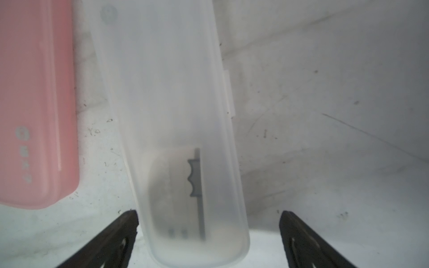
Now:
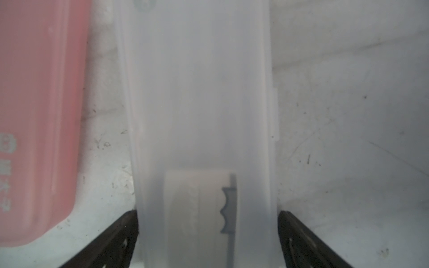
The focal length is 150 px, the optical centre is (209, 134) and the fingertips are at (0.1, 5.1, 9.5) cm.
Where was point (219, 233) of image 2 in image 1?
[189, 196]
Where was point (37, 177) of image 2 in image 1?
[49, 158]
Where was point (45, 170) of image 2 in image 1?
[54, 153]
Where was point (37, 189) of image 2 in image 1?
[50, 167]
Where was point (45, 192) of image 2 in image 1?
[56, 170]
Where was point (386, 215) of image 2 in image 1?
[343, 182]
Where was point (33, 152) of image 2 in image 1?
[44, 140]
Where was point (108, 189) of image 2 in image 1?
[102, 167]
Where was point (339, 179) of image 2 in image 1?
[295, 150]
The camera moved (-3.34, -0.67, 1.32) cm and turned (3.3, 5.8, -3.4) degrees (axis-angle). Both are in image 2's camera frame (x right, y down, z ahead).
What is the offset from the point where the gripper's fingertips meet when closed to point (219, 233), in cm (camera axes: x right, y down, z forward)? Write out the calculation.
Match in image 1: (189, 196)
Lens distortion: small
Corrected for the turn = (189, 196) rotated by (-3.3, -5.8, 3.4) degrees = (168, 206)
Shift in x = 168 − 219 = -51 px
Pixels from centre = 168 − 209 = -41 px
Depth = (focal length × move right − pixels from centre × move ahead) ÷ shift = (150 × (-3.34) − (-41) × 1.32) ÷ (-51) = (-501 − (-54.12)) ÷ (-51) = -446.88 ÷ (-51) = 8.8 cm
Right of the camera ≈ 0.6 cm
Down from the camera ≈ 5.4 cm
Offset = (right, down, depth) − fingertips = (0.6, 5.4, 8.8) − (0.1, 5.1, 9.5) = (0.5, 0.3, -0.7) cm
Between the fingers? yes
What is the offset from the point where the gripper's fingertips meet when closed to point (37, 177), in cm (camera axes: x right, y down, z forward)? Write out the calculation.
Match in image 1: (49, 158)
Lens distortion: small
Corrected for the turn = (49, 158) rotated by (-3.3, -5.8, 3.4) degrees = (9, 159)
Shift in x = 9 − 37 = -28 px
Pixels from centre = 9 − 209 = -200 px
Depth = (focal length × move right − pixels from centre × move ahead) ÷ shift = (150 × (-3.34) − (-200) × 1.32) ÷ (-28) = (-501 − (-264)) ÷ (-28) = -237 ÷ (-28) = 8.5 cm
Right of the camera = (x − centre x) × depth ÷ focal length = (37 − 209) × 8.5 ÷ 150 = -9.7 cm
Down from the camera = (y − centre y) × depth ÷ focal length = (177 − 134) × 8.5 ÷ 150 = 2.4 cm
Offset = (right, down, depth) − fingertips = (-9.7, 2.4, 8.5) − (0.1, 5.1, 9.5) = (-9.8, -2.7, -1.0) cm
Between the fingers? no
